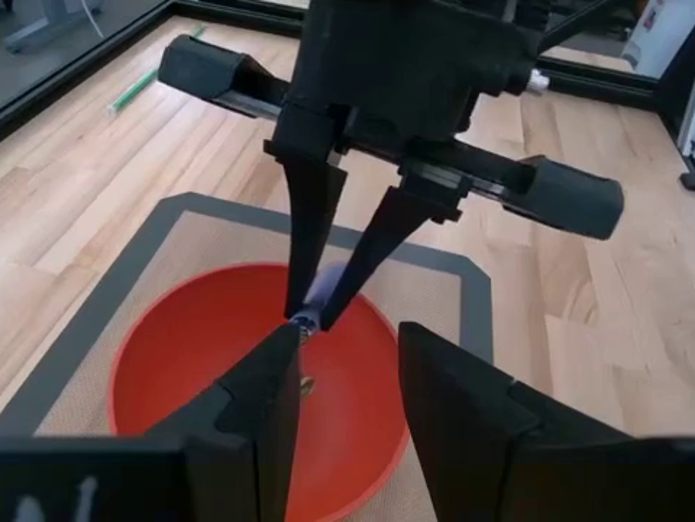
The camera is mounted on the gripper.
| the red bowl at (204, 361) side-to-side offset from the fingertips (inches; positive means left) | +3.0 |
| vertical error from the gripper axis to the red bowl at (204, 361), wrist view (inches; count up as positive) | -4.0 |
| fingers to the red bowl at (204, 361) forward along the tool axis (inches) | 6.2 |
